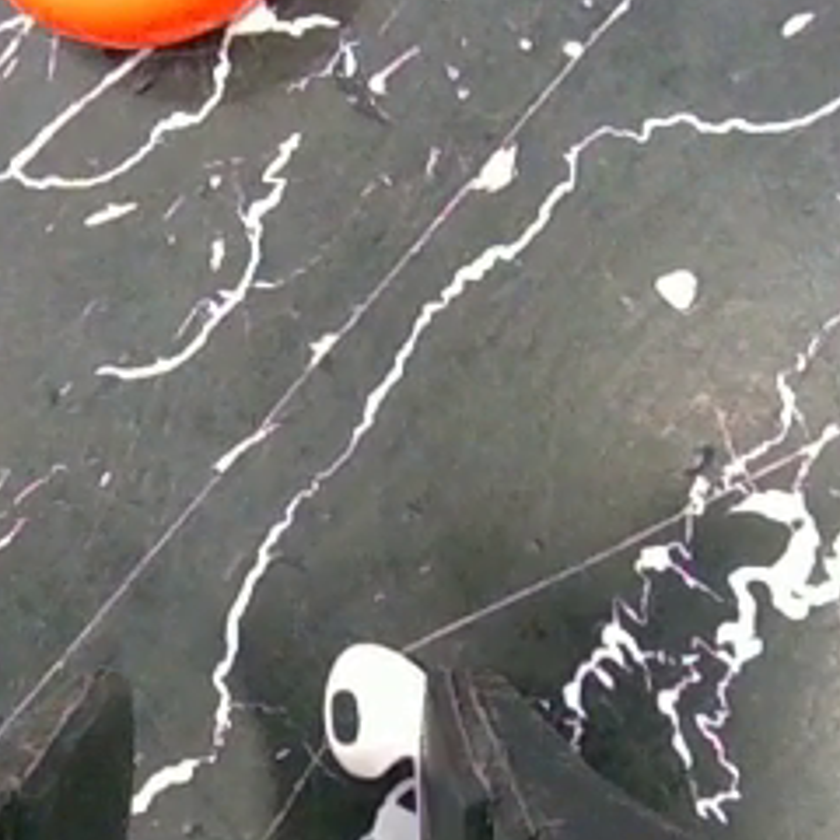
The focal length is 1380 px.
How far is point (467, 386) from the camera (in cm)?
17.1
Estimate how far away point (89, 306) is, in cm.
18.5
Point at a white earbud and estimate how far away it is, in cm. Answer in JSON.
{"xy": [372, 698], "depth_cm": 17.2}
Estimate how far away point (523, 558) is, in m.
0.169
